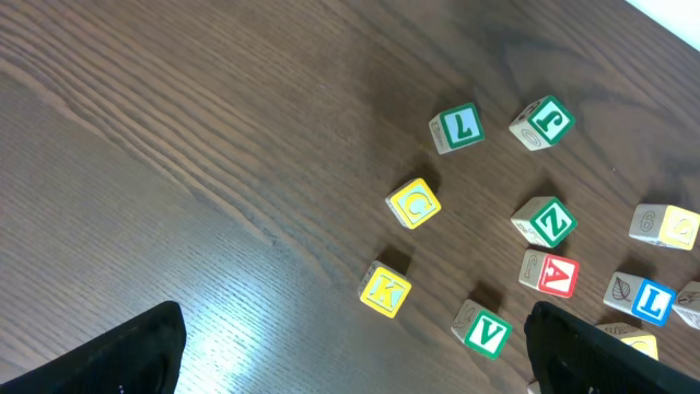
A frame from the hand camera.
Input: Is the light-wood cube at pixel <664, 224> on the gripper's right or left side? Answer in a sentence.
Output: Compared with the jaws, the light-wood cube at pixel <664, 224> is off to the right.
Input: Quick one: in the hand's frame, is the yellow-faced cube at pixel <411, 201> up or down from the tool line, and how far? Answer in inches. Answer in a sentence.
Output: The TCP, moving up or down in the gripper frame to center on the yellow-faced cube at pixel <411, 201>, needs to go 2.0 inches down.
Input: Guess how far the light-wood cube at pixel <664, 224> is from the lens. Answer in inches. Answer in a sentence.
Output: By my estimate, the light-wood cube at pixel <664, 224> is 11.2 inches from the camera.
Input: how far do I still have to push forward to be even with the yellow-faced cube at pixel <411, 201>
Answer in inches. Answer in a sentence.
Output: Only counting the approach direction, the yellow-faced cube at pixel <411, 201> is forward of the fingertip plane by 6.8 inches.
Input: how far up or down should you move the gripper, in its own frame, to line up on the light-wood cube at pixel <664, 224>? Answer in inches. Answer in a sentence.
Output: For the arm to point straight at the light-wood cube at pixel <664, 224>, its up/down shift in the gripper's own frame is 2.9 inches down.
